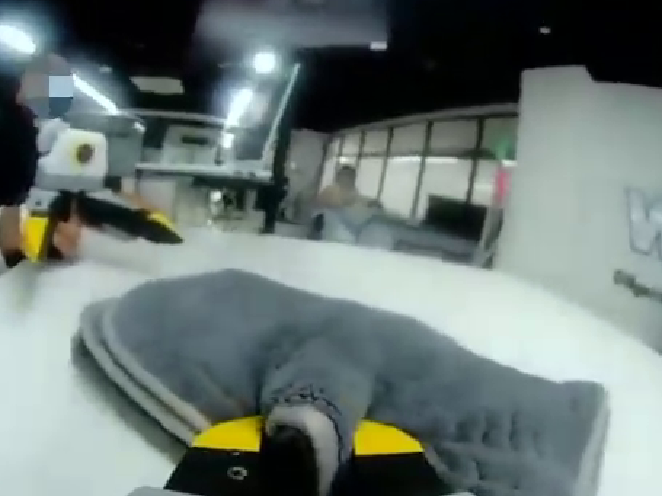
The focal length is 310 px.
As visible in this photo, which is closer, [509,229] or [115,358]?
[115,358]

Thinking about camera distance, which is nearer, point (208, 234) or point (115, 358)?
point (115, 358)

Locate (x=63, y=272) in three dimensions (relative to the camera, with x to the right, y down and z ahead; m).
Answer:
(-0.278, 0.018, 0.232)

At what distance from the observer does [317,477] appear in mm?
72

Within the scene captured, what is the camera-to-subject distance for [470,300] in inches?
18.90

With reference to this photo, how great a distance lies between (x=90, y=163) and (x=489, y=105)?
423.1cm

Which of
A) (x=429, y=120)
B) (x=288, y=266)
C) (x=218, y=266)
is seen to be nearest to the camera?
(x=218, y=266)

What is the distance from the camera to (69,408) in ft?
0.300

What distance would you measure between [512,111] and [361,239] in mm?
2653

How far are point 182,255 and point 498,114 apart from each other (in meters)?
4.095

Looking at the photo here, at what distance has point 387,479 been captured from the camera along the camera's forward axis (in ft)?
0.218

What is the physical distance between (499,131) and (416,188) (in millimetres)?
1608

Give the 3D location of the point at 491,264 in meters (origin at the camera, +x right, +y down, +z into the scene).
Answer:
(1.485, 0.115, 2.582)

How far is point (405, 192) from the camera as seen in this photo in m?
4.723

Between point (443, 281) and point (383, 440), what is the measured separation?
0.546 meters

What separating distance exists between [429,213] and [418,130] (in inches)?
54.90

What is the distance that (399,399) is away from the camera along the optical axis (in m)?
0.108

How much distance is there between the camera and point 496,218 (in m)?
2.481

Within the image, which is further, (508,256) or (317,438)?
(508,256)

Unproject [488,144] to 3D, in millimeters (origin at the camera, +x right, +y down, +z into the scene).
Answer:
(2026, -1355, 3442)

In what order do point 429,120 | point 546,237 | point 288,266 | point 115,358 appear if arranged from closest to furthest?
point 115,358 < point 288,266 < point 546,237 < point 429,120

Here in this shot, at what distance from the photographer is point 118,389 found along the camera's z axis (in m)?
0.115

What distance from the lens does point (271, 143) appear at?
58.0 centimetres
